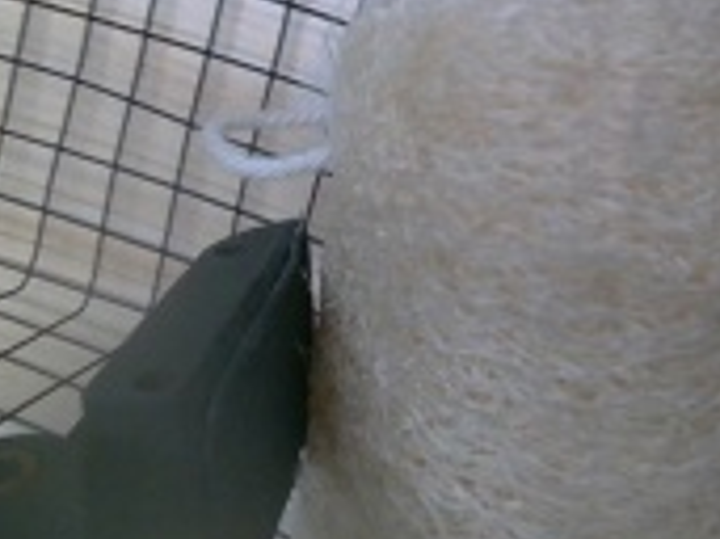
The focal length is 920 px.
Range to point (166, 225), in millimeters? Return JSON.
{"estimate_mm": 182}

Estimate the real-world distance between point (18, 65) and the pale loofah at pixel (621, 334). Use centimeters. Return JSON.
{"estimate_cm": 15.3}

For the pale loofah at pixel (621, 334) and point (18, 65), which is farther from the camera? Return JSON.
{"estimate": "point (18, 65)"}

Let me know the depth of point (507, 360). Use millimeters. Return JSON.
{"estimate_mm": 71}

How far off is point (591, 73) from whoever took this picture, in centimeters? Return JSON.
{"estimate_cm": 6.5}

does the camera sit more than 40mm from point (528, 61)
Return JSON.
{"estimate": true}

